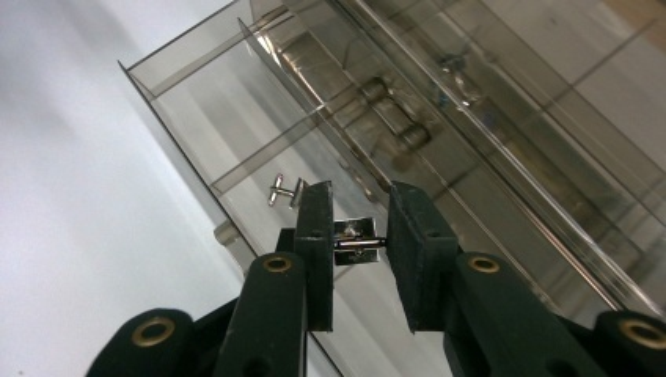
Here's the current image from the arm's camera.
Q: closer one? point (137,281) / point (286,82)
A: Point (137,281) is nearer the lens.
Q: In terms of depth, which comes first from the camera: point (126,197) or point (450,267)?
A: point (450,267)
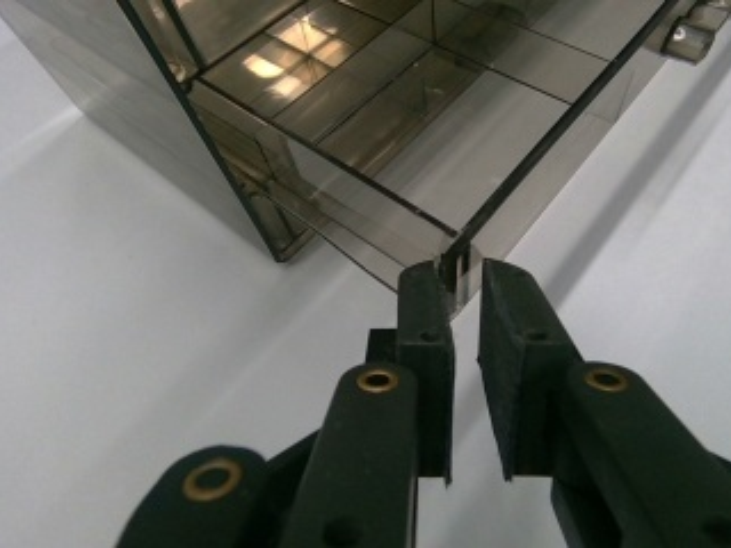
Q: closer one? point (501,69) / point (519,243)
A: Point (519,243) is nearer the lens.
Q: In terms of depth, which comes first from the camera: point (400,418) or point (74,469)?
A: point (400,418)
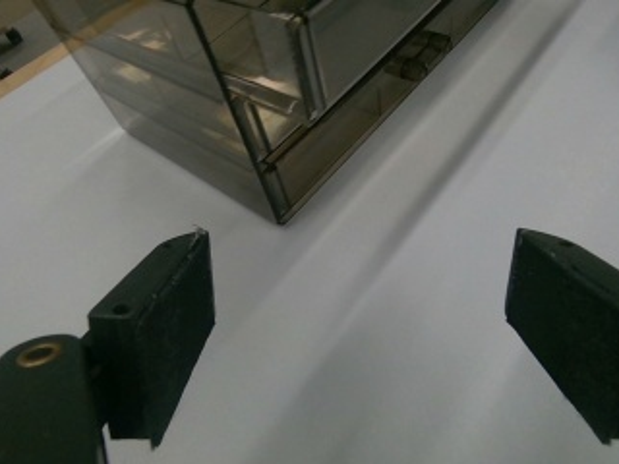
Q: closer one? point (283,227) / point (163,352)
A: Point (163,352) is nearer the lens.
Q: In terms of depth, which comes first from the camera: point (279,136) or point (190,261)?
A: point (190,261)
